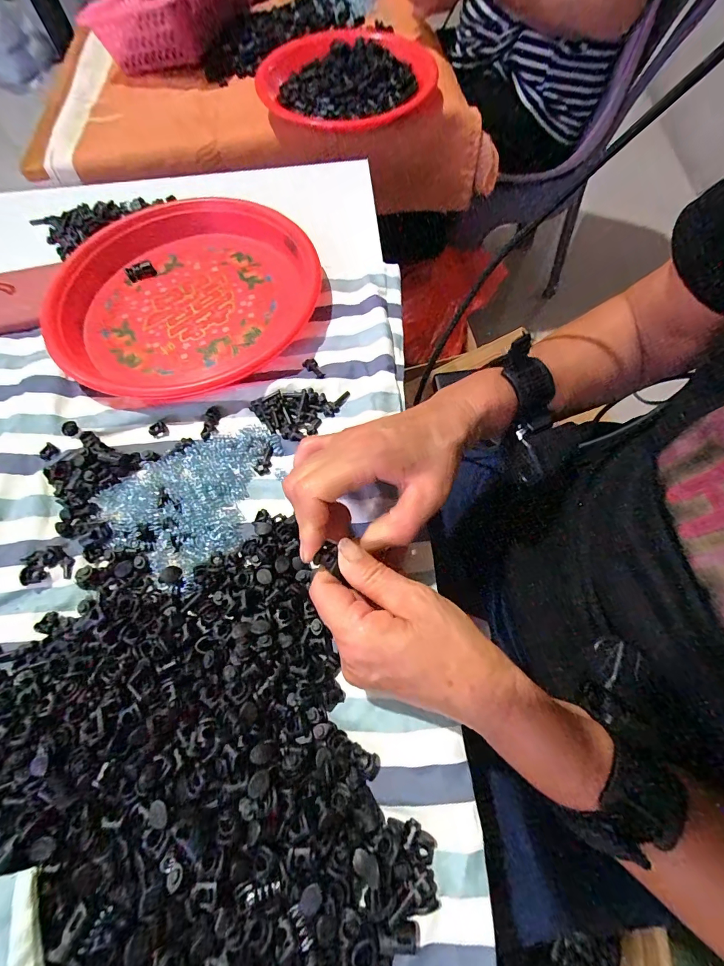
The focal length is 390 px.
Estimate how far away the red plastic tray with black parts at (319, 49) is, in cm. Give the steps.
Edge pixels: (255, 91), (437, 67)
Real span: about 27.9 cm
Apparent span = sqrt((437 - 255)^2 + (91 - 67)^2) = 184 px
Depth = focal length * real span / apparent span = 390 * 27.9 / 184 = 59.1 cm
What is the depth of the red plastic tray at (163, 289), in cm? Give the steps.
Edge pixels: (43, 300), (318, 300)
Real span: about 26.9 cm
Apparent span = 318 - 43 = 275 px
Depth = focal length * real span / apparent span = 390 * 26.9 / 275 = 38.1 cm
